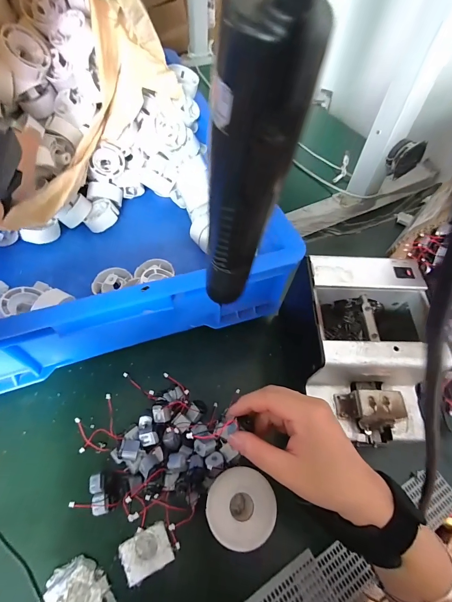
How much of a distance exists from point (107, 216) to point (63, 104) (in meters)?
0.16

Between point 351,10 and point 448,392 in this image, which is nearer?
point 448,392

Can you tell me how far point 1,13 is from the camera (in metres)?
0.40

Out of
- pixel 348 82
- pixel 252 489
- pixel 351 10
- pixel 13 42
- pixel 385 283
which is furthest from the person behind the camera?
pixel 348 82

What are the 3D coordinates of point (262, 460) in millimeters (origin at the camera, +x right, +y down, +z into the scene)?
(27, 120, 230)

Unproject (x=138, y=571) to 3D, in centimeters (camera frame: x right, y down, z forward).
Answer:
(-8.5, 26.5, 30.0)

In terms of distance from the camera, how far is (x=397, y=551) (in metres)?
0.21

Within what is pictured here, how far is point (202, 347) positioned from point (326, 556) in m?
0.26

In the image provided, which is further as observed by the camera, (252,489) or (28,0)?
(28,0)

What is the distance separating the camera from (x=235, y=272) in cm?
20.9

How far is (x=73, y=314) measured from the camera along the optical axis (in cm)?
28.3

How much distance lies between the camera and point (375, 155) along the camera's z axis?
49.7 cm

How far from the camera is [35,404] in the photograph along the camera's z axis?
0.36 m

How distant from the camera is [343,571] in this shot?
30.9 centimetres

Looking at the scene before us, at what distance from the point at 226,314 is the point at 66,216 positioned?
0.31 meters

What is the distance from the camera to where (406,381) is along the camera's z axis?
0.34m

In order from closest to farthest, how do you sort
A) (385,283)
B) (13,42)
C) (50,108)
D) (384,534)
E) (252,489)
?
1. (384,534)
2. (252,489)
3. (385,283)
4. (13,42)
5. (50,108)

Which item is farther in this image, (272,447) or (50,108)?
(50,108)

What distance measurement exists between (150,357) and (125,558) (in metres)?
0.21

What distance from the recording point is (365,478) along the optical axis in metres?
0.23

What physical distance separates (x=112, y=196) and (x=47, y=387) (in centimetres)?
31.1

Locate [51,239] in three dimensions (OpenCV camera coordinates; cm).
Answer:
(-27.2, -9.7, 47.7)

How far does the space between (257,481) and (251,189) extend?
0.874 ft
